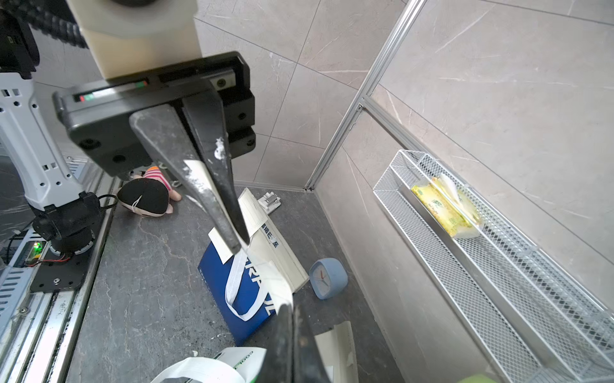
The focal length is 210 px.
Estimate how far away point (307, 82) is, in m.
0.716
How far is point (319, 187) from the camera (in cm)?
102.0
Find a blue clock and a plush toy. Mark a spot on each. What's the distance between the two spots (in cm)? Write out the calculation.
Blue clock: pixel (327, 272), depth: about 59.1 cm
Plush toy: pixel (145, 193), depth: about 53.3 cm
Difference across the image: about 50.1 cm
Depth difference = 59.1 - 53.3 = 5.8 cm
Straight-line distance = sqrt(difference across the image^2 + depth difference^2) = sqrt(50.1^2 + 5.8^2) = 50.4 cm
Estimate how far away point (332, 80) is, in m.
0.736
